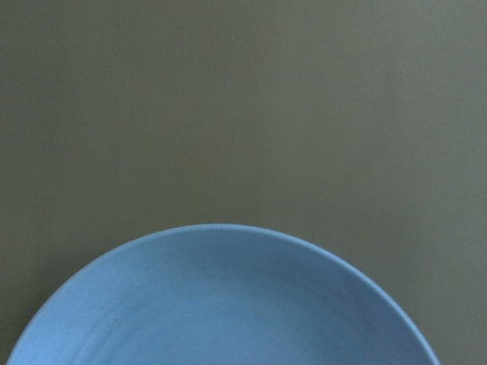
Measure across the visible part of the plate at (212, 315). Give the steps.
True size: about 18.6 cm
Edge pixels: (25, 330), (417, 330)
Size in pixels = 417 - 25 = 392 px
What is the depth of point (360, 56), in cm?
23.5
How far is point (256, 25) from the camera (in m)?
0.244
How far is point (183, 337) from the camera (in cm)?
22.6
